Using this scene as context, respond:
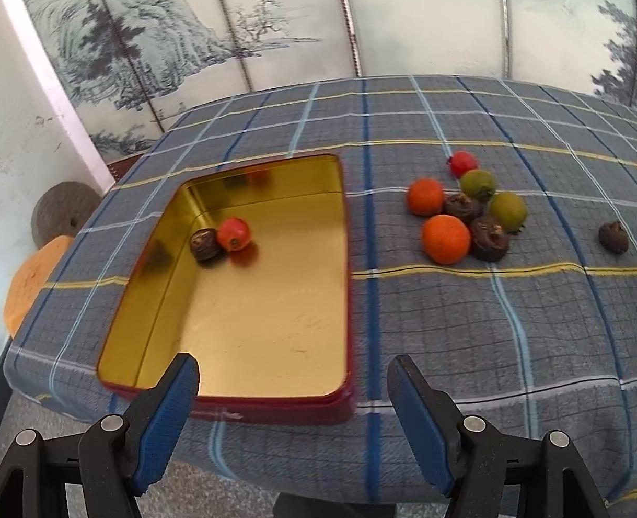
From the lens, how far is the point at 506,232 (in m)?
0.25

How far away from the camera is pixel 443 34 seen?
0.74m

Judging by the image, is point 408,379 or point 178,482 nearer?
point 408,379

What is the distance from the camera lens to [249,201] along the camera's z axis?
354 mm

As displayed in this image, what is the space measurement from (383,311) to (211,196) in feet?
0.76

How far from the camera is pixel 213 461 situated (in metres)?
0.18

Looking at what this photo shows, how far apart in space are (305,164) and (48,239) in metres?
1.50

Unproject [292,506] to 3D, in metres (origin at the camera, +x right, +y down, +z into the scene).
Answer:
(-0.024, 0.292, 0.298)

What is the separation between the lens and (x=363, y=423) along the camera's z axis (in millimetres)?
179

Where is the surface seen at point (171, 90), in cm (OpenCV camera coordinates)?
(-62.6, -75.2, 116.6)

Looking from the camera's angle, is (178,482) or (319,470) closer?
(319,470)

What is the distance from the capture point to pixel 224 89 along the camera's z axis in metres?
1.16

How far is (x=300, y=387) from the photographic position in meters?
0.20

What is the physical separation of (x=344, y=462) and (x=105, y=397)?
0.20 m

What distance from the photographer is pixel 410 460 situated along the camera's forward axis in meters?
0.16

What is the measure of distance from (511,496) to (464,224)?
0.21 m

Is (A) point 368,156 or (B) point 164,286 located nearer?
(B) point 164,286

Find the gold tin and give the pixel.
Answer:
[345, 284]
